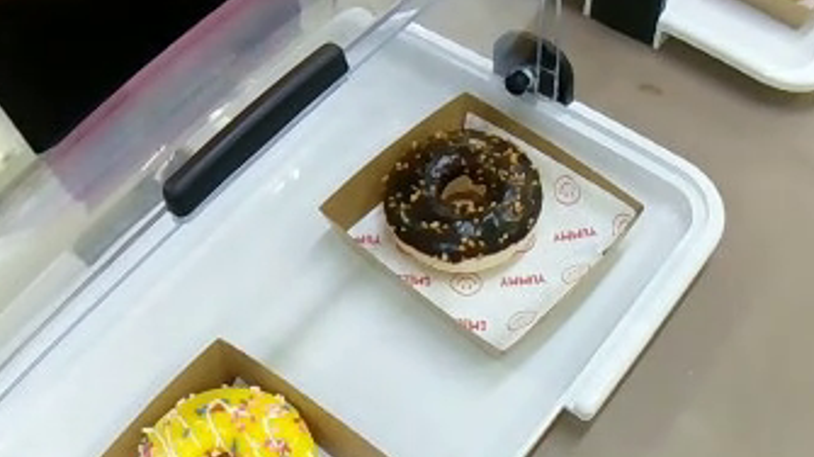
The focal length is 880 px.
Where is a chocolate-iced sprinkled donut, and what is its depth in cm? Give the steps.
Position in the image: (462, 195)
Endpoints: (385, 200), (540, 200)
Apparent size = 540 - 385 = 155 px
Physical size ≈ 9.0 cm
Depth = focal length × physical size / apparent size = 880 × 9.0 / 155 = 51.1 cm
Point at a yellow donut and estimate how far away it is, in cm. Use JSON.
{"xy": [246, 426], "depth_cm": 43.4}
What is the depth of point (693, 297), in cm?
49.9
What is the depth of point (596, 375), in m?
0.450
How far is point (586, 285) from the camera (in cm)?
49.9
